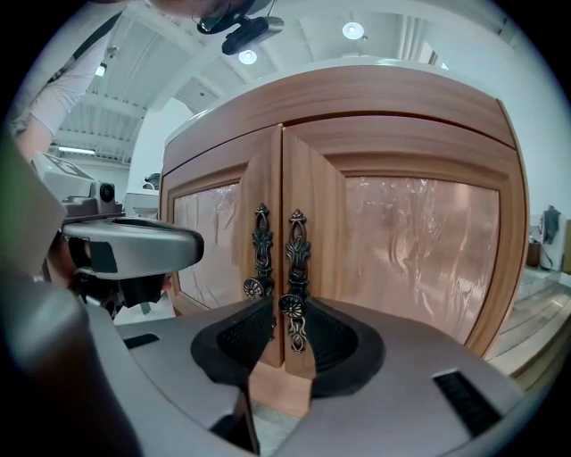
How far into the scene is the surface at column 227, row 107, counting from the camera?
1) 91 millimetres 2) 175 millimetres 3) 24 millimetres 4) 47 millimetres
2
